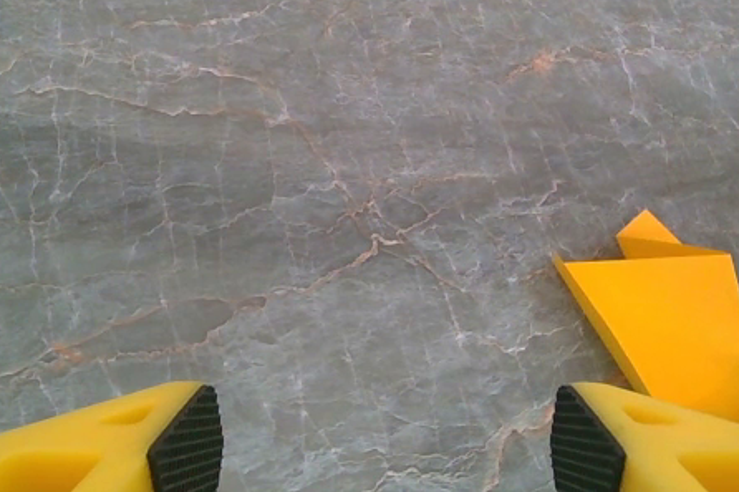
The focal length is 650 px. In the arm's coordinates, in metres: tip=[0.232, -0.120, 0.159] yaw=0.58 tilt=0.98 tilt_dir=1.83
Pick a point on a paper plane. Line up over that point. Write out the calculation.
Paper plane: pixel (676, 320)
Spot straight below the gripper: (203, 457)
Gap right in the picture: about 0.193 m
Gap up in the picture: about 0.055 m
Picture right, in the arm's axes = (cos(yaw), sin(yaw)) = (cos(0.58), sin(0.58)) = (0.836, 0.548)
Picture up, in the arm's axes = (-sin(yaw), cos(yaw)) = (-0.548, 0.836)
Move = gap right * picture right + gap up * picture up = 0.193 * (0.836, 0.548) + 0.055 * (-0.548, 0.836) = (0.131, 0.152) m
Target = tip + move = (0.232, -0.120) + (0.131, 0.152) = (0.363, 0.032) m
Distance to move = sqrt(0.131^2 + 0.152^2) = 0.201 m
Lined up before the move (within 0.02 m)? 0.201 >= 0.02, so no
